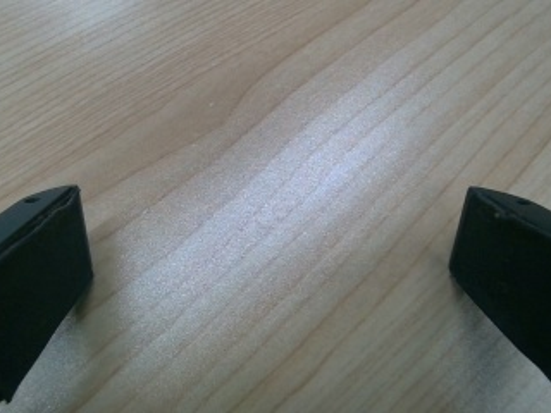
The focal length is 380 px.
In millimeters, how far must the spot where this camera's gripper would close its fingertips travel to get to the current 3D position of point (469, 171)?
57

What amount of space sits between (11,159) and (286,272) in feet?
0.281

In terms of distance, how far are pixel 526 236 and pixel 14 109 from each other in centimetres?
13.6

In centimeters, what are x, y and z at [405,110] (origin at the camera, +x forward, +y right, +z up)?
(12.0, 4.0, 3.0)

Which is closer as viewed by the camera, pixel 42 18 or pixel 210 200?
pixel 210 200

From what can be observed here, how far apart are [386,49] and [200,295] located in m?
0.101

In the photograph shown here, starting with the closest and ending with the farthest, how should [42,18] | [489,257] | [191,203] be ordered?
1. [489,257]
2. [191,203]
3. [42,18]

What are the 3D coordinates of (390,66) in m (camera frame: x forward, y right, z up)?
(0.127, 0.038, 0.046)

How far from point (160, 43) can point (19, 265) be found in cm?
9.2

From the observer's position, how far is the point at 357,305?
0.095 meters

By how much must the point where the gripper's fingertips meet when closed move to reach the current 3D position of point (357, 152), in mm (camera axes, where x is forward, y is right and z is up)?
(1, 23, 18)

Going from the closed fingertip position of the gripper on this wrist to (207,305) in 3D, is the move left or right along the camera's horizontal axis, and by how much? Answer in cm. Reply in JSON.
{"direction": "left", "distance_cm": 1.8}

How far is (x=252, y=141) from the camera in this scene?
11.1cm

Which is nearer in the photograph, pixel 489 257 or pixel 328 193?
pixel 489 257

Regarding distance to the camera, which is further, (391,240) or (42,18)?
(42,18)

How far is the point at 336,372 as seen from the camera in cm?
8.9

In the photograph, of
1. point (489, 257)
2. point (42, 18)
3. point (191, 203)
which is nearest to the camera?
point (489, 257)

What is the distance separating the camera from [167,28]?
12.6cm

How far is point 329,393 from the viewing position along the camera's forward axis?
0.087 meters

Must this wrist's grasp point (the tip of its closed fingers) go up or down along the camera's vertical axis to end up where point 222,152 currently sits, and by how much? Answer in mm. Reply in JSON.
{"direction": "up", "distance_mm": 18}

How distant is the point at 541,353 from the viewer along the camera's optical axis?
7.1cm

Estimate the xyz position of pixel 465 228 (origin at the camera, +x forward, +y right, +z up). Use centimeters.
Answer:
(8.7, 4.2, -0.5)

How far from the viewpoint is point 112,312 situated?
89mm

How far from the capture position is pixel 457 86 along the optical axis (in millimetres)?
125

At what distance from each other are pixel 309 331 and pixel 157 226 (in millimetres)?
48

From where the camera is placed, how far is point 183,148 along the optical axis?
10.8 cm
